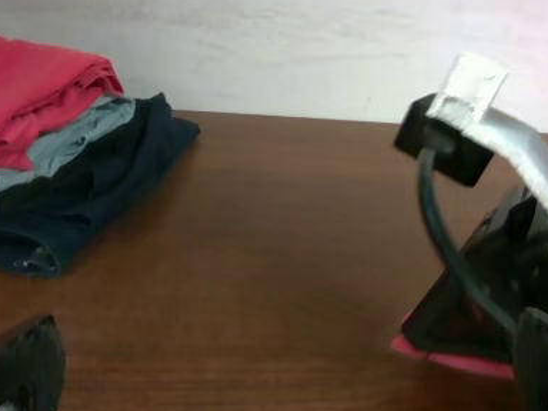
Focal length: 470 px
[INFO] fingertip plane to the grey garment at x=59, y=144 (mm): 298
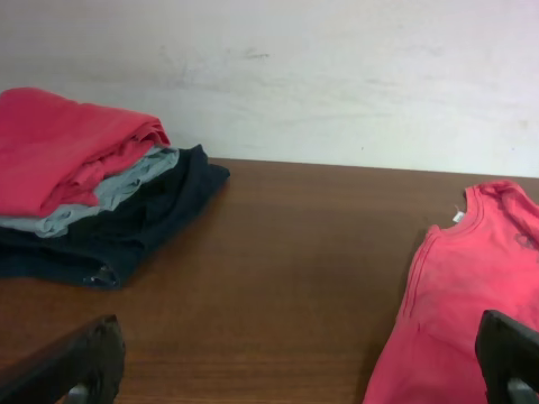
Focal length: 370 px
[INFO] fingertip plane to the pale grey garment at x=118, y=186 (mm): 295
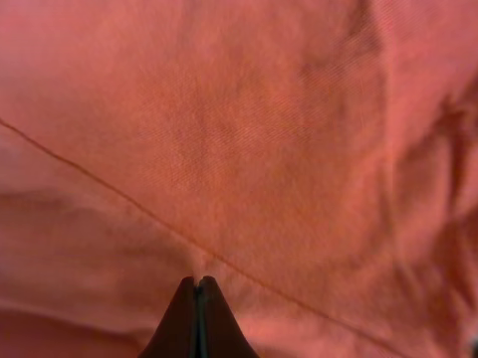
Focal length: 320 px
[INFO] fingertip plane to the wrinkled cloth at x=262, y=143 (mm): 28
